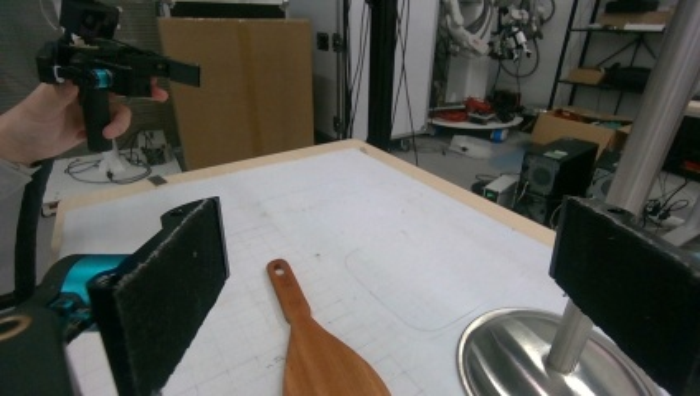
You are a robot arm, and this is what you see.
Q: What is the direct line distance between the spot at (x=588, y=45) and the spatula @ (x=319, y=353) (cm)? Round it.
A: 345
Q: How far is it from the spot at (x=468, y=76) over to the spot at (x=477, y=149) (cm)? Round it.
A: 78
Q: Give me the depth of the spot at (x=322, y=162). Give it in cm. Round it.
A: 69
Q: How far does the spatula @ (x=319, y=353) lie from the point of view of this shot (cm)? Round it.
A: 29
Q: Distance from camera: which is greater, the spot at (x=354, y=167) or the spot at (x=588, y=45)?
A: spot at (x=588, y=45)
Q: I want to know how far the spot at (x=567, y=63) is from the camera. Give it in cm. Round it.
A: 293
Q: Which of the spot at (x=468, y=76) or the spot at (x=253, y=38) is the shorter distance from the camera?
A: spot at (x=253, y=38)
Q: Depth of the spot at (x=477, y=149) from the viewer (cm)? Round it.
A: 267
